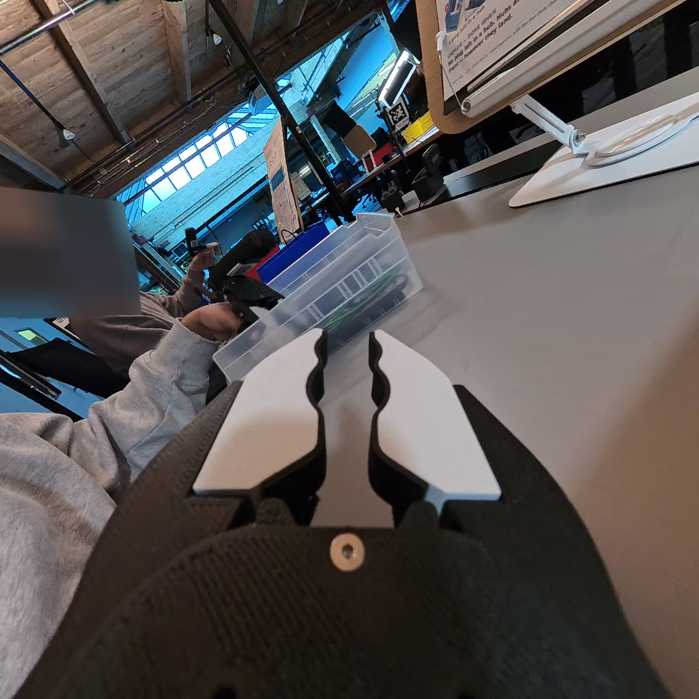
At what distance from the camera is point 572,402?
0.562 ft

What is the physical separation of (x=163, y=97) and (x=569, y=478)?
702.9 cm

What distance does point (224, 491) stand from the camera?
6.4 centimetres

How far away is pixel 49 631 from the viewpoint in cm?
21.2

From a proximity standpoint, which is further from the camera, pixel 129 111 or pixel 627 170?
pixel 129 111

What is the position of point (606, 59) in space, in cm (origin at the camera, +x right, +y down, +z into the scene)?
(131.5, -148.0, 149.9)

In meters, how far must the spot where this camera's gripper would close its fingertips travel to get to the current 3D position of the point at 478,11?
0.39

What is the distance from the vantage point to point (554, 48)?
24.9 cm

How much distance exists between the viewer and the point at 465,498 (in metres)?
0.06

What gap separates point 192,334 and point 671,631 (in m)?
0.47

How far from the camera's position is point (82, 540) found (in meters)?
0.29

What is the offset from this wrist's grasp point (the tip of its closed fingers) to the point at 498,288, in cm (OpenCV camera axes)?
(15.0, -5.4, 14.8)

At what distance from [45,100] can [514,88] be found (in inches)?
217.77

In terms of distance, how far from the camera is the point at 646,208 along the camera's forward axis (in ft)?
0.82

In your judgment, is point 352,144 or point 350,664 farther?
point 352,144

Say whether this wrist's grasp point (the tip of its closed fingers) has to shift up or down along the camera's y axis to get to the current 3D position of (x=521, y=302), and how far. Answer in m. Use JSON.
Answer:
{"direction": "up", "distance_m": 0.034}

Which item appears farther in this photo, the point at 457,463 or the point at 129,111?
the point at 129,111

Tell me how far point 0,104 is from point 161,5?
6.857 ft

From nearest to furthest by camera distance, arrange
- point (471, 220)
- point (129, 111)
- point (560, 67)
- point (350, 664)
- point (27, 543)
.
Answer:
point (350, 664) → point (27, 543) → point (560, 67) → point (471, 220) → point (129, 111)

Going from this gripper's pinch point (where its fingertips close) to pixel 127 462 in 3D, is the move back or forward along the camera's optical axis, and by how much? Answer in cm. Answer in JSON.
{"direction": "forward", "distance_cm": 24.8}

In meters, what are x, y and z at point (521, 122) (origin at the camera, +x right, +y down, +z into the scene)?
(1.060, -1.399, 1.807)

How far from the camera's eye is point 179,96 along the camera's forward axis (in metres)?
4.98

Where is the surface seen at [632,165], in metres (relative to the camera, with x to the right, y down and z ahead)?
(0.291, -0.189, 0.301)

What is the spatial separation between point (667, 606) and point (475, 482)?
0.354ft

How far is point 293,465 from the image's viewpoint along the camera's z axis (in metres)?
0.07

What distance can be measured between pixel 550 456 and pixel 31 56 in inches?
205.68

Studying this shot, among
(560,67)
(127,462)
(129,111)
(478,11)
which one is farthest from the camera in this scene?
(129,111)
